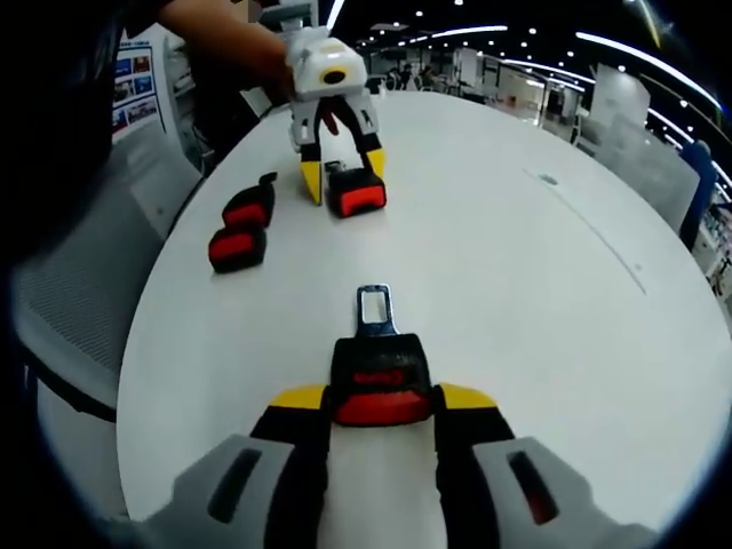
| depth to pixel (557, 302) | 15.7 centimetres. |
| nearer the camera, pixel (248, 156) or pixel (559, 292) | Pixel (559, 292). |
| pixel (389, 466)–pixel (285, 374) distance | 8.1 centimetres. |
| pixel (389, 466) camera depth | 9.7 centimetres. |
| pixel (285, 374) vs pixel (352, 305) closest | Pixel (285, 374). |
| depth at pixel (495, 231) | 21.6 centimetres. |
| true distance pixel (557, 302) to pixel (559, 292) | 1.4 centimetres. |
